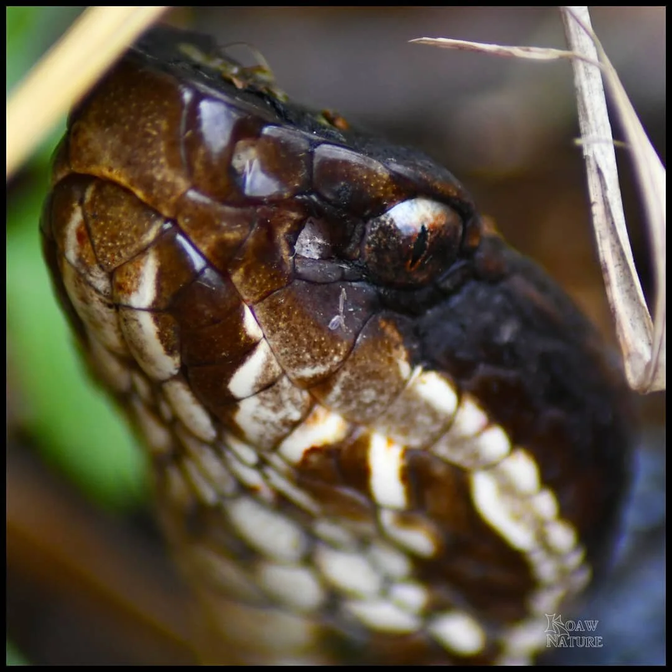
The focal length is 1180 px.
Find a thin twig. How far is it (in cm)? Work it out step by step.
Pixel: (610, 206)
Edge pixels: (586, 7), (653, 388)
Apparent size = √((653 - 586)² + (388 - 7)²) = 387 px
True size ≈ 1.6 cm
Depth = focal length · true size / apparent size = 1180 · 1.6 / 387 = 4.9 cm
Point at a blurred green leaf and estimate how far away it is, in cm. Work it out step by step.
Pixel: (60, 376)
Edge pixels: (12, 203), (109, 504)
Apparent size = √((109 - 12)² + (504 - 203)²) = 316 px
True size ≈ 2.0 cm
Depth = focal length · true size / apparent size = 1180 · 2.0 / 316 = 7.5 cm
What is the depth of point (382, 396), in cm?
5.1
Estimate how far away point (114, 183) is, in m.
0.046
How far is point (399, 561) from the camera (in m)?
0.057
